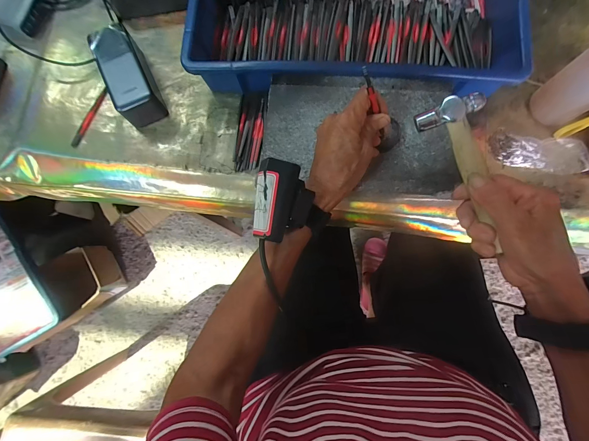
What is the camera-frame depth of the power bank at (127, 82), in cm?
41.5
